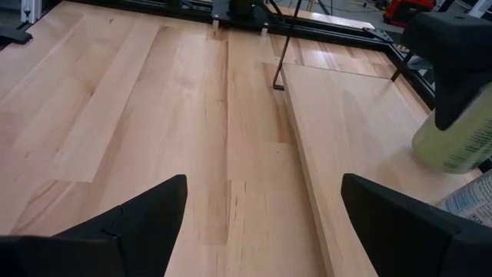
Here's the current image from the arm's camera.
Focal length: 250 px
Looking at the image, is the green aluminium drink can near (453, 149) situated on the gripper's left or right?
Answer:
right
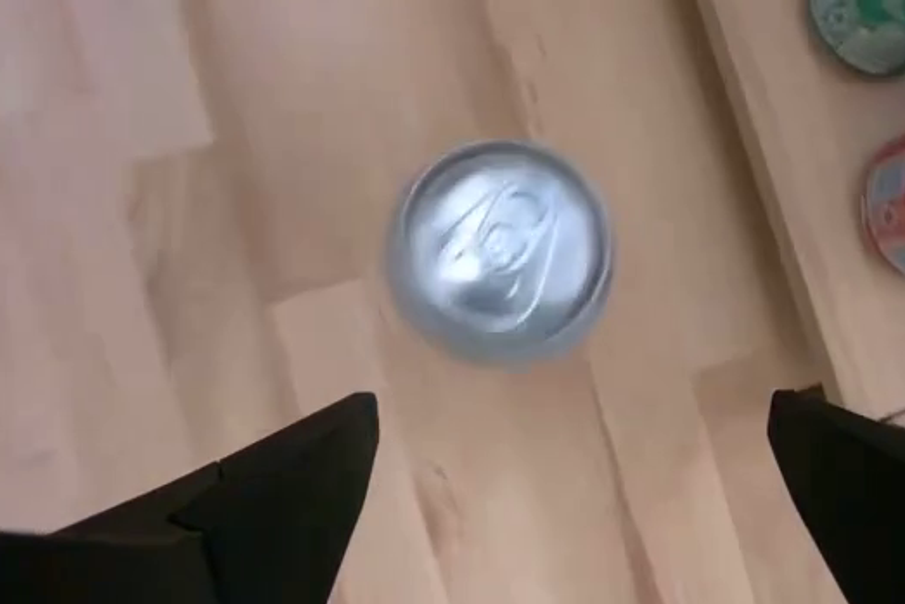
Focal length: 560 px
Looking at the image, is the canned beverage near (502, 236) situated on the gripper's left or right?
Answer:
left
